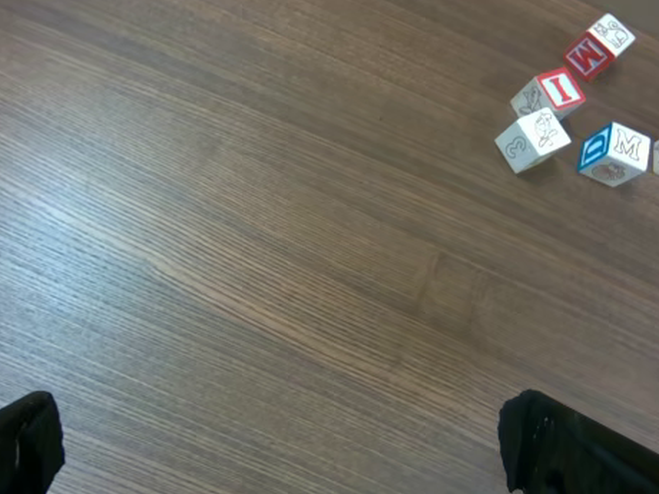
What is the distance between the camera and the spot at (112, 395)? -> 9.5 inches
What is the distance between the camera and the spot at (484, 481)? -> 10.9 inches
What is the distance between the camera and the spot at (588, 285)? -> 13.2 inches
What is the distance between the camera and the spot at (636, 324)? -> 13.2 inches
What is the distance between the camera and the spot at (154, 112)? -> 11.7 inches
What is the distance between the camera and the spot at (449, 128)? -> 13.7 inches
